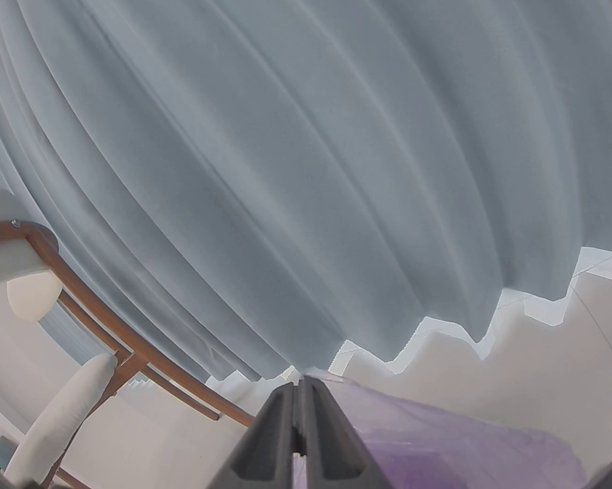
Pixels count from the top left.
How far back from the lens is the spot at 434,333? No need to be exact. 18 in
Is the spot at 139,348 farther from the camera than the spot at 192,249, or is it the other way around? the spot at 192,249
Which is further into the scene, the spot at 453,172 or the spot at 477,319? the spot at 477,319
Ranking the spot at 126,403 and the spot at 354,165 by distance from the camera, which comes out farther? the spot at 126,403
